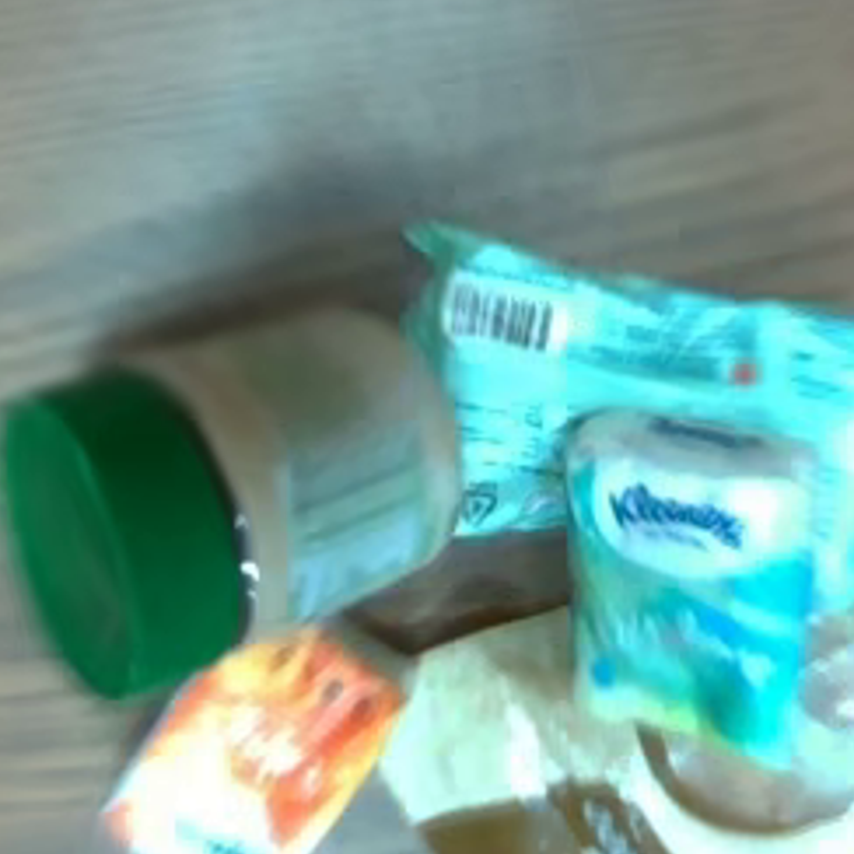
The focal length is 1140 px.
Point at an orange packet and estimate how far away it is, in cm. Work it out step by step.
Location: (260, 750)
Edges: (173, 705), (333, 818)
Size in the image = sqrt((333 - 173)**2 + (818 - 705)**2) = 196 px
True size ~ 4.8 cm
Distance from the camera = focal length * true size / size in the image = 1140 * 4.8 / 196 = 27.9 cm
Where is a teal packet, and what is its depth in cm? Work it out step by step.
Location: (687, 488)
Edges: (575, 585), (810, 590)
Size in the image = sqrt((810 - 575)**2 + (590 - 585)**2) = 235 px
True size ~ 4.8 cm
Distance from the camera = focal length * true size / size in the image = 1140 * 4.8 / 235 = 23.3 cm
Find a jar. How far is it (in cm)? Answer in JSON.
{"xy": [229, 470], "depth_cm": 20.8}
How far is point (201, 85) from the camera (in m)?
0.278
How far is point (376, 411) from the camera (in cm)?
23.2
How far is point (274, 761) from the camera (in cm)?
28.0
